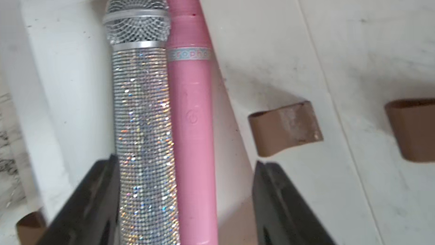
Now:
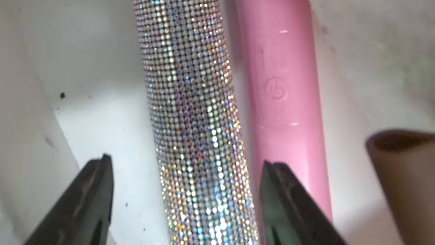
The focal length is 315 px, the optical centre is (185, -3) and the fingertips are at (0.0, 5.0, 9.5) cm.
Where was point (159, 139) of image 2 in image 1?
[124, 138]
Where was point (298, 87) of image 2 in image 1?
[203, 118]
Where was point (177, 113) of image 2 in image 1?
[138, 124]
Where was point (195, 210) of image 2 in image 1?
[140, 184]
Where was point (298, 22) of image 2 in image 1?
[205, 79]
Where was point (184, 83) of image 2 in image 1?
[143, 107]
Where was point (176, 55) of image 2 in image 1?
[141, 90]
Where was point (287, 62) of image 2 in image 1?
[199, 102]
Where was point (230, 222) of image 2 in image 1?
[160, 194]
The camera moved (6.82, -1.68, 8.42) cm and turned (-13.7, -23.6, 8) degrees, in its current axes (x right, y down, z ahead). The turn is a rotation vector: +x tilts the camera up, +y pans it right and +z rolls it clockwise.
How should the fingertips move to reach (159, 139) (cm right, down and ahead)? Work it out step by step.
Same point in image 1: (124, 138)
Lens distortion: small
Without the rotation = (124, 138) rotated by (13.7, 23.6, -8) degrees = (270, 53)
Disparity in x = 270 - 159 = 111 px
Pixels from centre = 270 - 185 = 85 px
Depth = (focal length * move right - pixels from centre * move ahead) / disparity = (315 * 6.82 - 85 * 8.42) / 111 = (2148.3 - 715.7) / 111 = 1432.6 / 111 = 12.9 cm
Right of the camera ≈ -1.0 cm
Down from the camera ≈ 5.4 cm
Offset = (right, down, depth) - fingertips = (-1.0, 5.4, 12.9) - (0.0, 5.0, 9.5) = (-1.0, 0.4, 3.4) cm
Between the fingers? no
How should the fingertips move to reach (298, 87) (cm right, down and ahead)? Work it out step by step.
Same point in image 1: (203, 118)
Lens distortion: small
Without the rotation = (203, 118) rotated by (13.7, 23.6, -8) degrees = (352, 33)
Disparity in x = 352 - 298 = 54 px
Pixels from centre = 352 - 185 = 167 px
Depth = (focal length * move right - pixels from centre * move ahead) / disparity = (315 * 6.82 - 167 * 8.42) / 54 = (2148.3 - 1406.14) / 54 = 742.16 / 54 = 13.7 cm
Right of the camera ≈ 4.9 cm
Down from the camera ≈ 3.7 cm
Offset = (right, down, depth) - fingertips = (4.9, 3.7, 13.7) - (0.0, 5.0, 9.5) = (4.9, -1.3, 4.2) cm
Between the fingers? no
